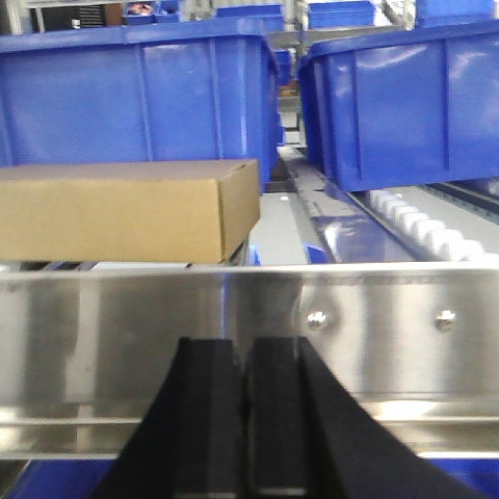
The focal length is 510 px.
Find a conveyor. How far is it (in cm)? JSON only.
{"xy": [35, 363], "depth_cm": 25.3}
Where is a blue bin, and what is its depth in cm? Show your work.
Position in the image: (451, 103)
Edge pixels: (433, 28), (448, 180)
Apparent size = sqrt((448 - 433)**2 + (180 - 28)**2) = 153 px
Actual size ~ 16.9 cm
Distance from the camera = focal length * actual size / apparent size = 510 * 16.9 / 153 = 56.3 cm
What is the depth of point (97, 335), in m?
0.25
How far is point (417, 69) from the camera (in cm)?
56.8
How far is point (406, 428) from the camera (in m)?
0.24
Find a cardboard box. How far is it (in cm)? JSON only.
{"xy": [169, 210], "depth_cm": 32.7}
